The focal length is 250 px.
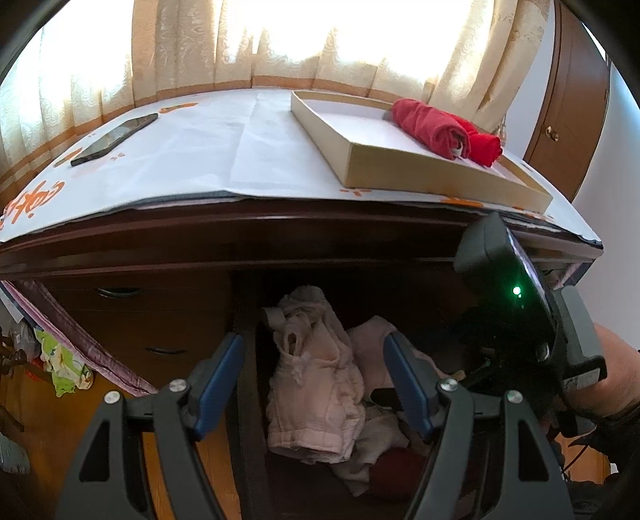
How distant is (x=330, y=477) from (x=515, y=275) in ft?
0.608

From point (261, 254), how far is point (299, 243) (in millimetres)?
27

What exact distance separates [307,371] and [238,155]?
0.160m

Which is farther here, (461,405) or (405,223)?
(405,223)

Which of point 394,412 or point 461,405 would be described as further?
point 394,412

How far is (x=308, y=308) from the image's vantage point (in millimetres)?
215

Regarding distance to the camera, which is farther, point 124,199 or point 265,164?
point 265,164

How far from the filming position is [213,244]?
135mm

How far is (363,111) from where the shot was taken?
1.007ft

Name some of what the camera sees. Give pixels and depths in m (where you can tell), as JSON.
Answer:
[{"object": "open wooden drawer", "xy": [248, 360]}, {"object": "shallow cardboard box", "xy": [400, 159], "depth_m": 0.129}, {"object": "black phone", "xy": [114, 138]}]

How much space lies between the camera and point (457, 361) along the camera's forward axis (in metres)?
0.219

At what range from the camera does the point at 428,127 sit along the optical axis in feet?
0.727

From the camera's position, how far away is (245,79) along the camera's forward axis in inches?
17.66

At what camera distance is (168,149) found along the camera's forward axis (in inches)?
6.55

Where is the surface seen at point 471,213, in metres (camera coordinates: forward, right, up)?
(0.151, 0.119, 0.045)

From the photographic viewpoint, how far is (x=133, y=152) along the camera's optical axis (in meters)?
0.168

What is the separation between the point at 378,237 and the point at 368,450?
0.151m

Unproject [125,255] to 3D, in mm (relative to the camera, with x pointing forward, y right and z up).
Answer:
(127, -124, 12)
